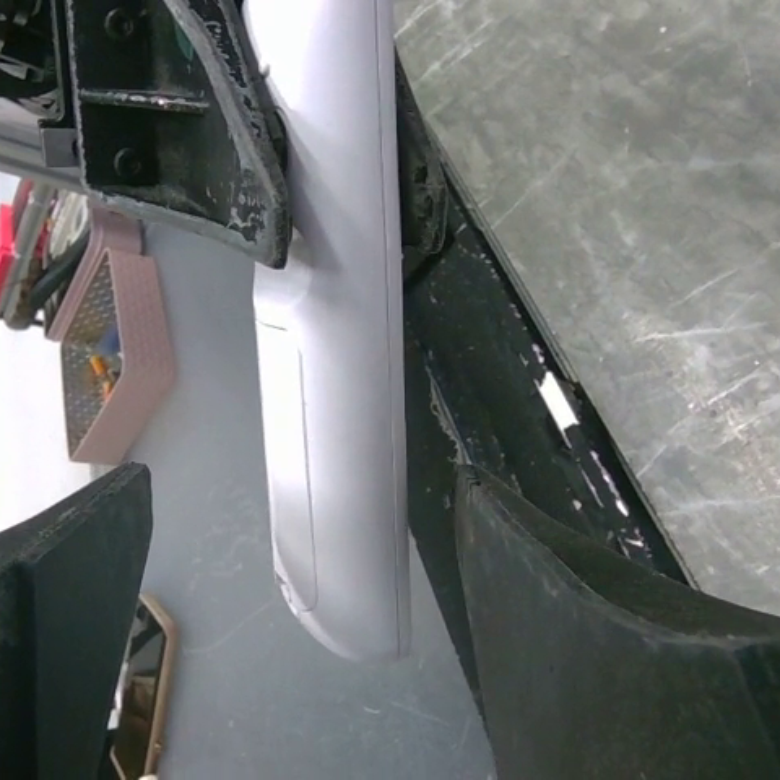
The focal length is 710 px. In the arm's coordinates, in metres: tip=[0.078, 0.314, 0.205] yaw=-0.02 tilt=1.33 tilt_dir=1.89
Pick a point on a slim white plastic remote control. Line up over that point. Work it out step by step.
Slim white plastic remote control: pixel (330, 320)
Going straight down, the gripper lands at: (299, 475)
Offset right in the picture ≈ 0.029 m
Offset up in the picture ≈ 0.023 m
Picture right, in the arm's axes = (cos(yaw), sin(yaw)) = (cos(-0.02), sin(-0.02)) = (1.000, -0.020)
Picture up, in the arm's axes = (-sin(yaw), cos(yaw)) = (0.020, 1.000)
Move = offset right * picture right + offset up * picture up = 0.029 * (1.000, -0.020) + 0.023 * (0.020, 1.000) = (0.029, 0.022) m
Target = tip + move = (0.078, 0.314) + (0.029, 0.022) = (0.107, 0.336) m
Length of the move = sqrt(0.029^2 + 0.022^2) = 0.036 m
Lined up before the move (within 0.02 m)? 0.036 >= 0.02, so no
